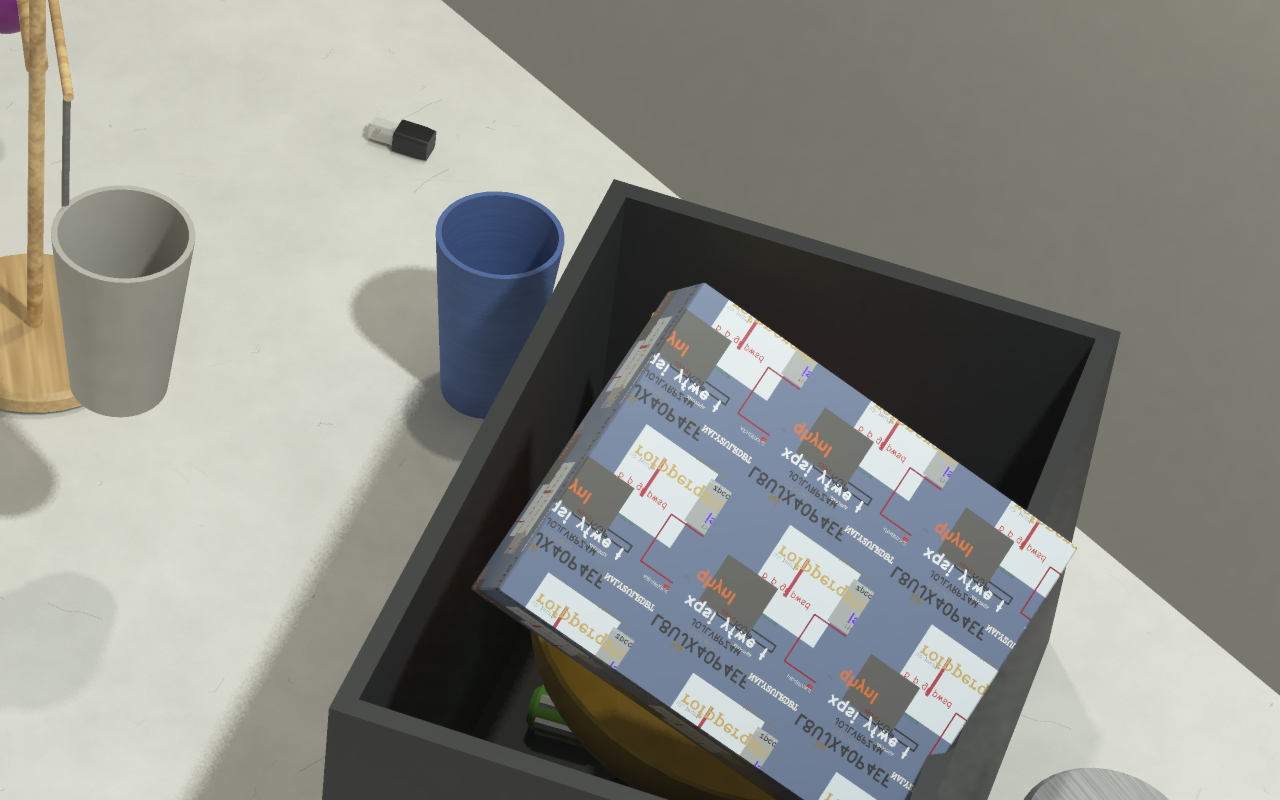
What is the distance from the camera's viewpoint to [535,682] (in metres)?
2.35

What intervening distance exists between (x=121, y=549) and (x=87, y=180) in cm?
28.2

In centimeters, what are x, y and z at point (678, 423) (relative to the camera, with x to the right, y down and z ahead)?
(1.7, 1.0, 203.0)

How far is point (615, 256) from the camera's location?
7.581 feet

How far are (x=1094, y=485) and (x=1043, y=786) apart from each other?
0.75m

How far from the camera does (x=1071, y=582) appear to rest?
8.008ft

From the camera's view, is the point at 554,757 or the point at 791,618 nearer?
the point at 791,618

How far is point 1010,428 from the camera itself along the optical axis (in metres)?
2.31

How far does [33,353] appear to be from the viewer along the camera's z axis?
8.096ft

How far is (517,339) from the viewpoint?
2441 millimetres

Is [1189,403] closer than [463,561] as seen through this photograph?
No

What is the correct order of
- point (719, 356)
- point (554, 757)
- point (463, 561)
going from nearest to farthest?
point (719, 356) < point (463, 561) < point (554, 757)

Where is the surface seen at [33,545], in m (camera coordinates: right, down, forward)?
(-0.310, 0.074, 2.388)

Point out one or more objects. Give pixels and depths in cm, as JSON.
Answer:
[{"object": "cup", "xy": [490, 290], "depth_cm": 240.8}, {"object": "box", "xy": [773, 561], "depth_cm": 203.7}]

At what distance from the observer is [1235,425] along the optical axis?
113.57 inches

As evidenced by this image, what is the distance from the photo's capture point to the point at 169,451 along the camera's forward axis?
244.5 centimetres

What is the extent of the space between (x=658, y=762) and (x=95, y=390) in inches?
13.28

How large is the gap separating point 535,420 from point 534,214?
235mm
